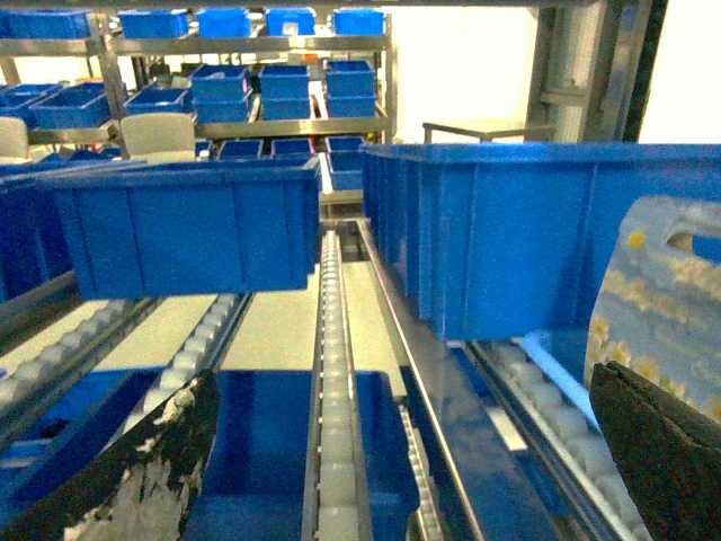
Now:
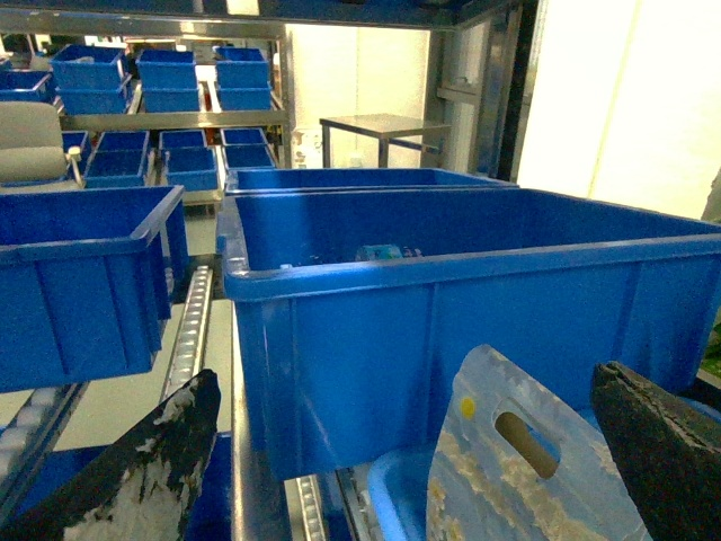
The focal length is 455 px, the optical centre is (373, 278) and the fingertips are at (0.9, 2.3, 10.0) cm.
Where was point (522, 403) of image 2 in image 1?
[695, 219]
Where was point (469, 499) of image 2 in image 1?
[636, 319]
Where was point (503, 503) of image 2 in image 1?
[673, 306]
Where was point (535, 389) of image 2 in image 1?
[708, 207]
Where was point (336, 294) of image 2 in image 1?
[511, 165]
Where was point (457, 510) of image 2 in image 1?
[623, 332]
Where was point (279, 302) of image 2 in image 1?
[463, 168]
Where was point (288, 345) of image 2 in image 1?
[466, 208]
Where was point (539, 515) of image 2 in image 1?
[715, 291]
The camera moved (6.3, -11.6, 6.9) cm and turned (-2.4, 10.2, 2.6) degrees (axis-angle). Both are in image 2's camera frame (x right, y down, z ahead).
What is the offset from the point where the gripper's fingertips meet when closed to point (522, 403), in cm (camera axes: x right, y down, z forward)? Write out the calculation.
Match in image 1: (695, 219)
Lens distortion: small
Without the rotation = (695, 219) rotated by (2.4, -10.2, -2.6) degrees = (585, 195)
Disparity in y = 195 - 403 = -208 px
Pixels from centre = 195 - 278 = -83 px
Depth = (focal length * move down - pixels from centre * move ahead) / disparity = (455 * (-11.6) - (-83) * 6.9) / (-208) = (-5278 - (-572.7)) / (-208) = -4705.3 / (-208) = 22.6 cm
Right of the camera = (x - centre x) * depth / focal length = (522 - 373) * 22.6 / 455 = 7.4 cm
Down from the camera = (y - centre y) * depth / focal length = (403 - 278) * 22.6 / 455 = 6.2 cm
Offset = (right, down, depth) - fingertips = (7.4, 6.2, 22.6) - (0.9, 2.3, 10.0) = (6.5, 3.9, 12.6) cm
Between the fingers? no
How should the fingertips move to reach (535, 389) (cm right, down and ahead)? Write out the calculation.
Match in image 1: (708, 207)
Lens distortion: small
Without the rotation = (708, 207) rotated by (2.4, -10.2, -2.6) degrees = (595, 184)
Disparity in y = 184 - 389 = -205 px
Pixels from centre = 184 - 278 = -94 px
Depth = (focal length * move down - pixels from centre * move ahead) / disparity = (455 * (-11.6) - (-94) * 6.9) / (-205) = (-5278 - (-648.6)) / (-205) = -4629.4 / (-205) = 22.6 cm
Right of the camera = (x - centre x) * depth / focal length = (535 - 373) * 22.6 / 455 = 8.0 cm
Down from the camera = (y - centre y) * depth / focal length = (389 - 278) * 22.6 / 455 = 5.5 cm
Offset = (right, down, depth) - fingertips = (8.0, 5.5, 22.6) - (0.9, 2.3, 10.0) = (7.1, 3.2, 12.6) cm
Between the fingers? no
